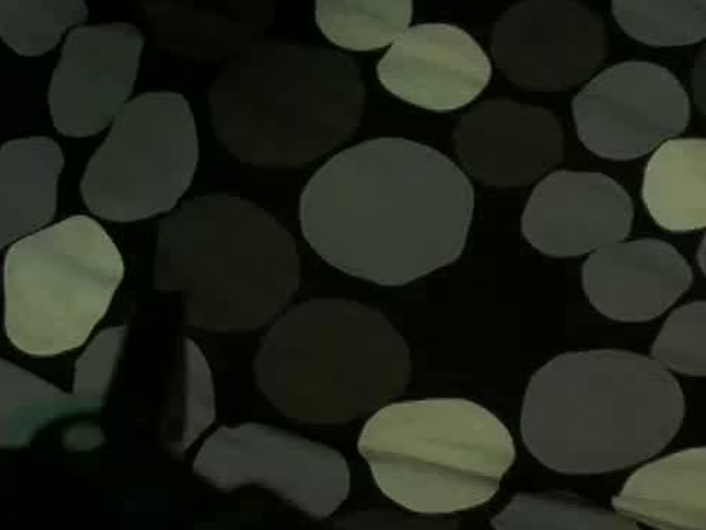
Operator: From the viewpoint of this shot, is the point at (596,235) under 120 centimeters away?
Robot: yep
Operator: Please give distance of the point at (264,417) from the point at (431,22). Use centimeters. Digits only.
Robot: 22.7
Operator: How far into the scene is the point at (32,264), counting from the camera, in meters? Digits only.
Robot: 0.597
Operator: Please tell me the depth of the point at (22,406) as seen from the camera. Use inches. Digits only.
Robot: 23.0
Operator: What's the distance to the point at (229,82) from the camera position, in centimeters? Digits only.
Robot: 57.1
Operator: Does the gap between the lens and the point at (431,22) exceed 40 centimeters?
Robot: yep
